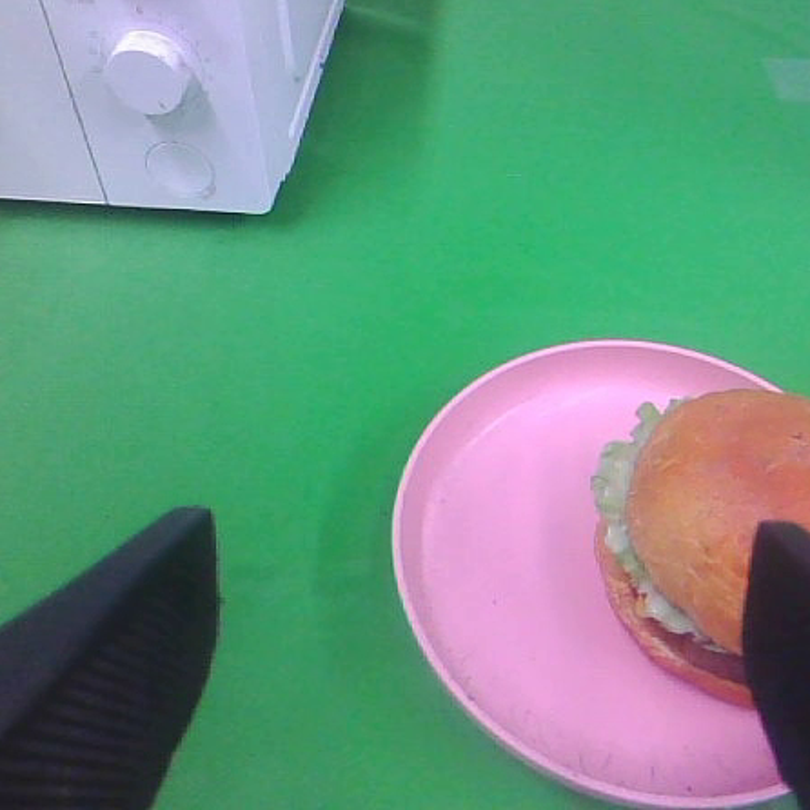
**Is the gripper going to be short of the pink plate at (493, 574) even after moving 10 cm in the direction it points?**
Yes

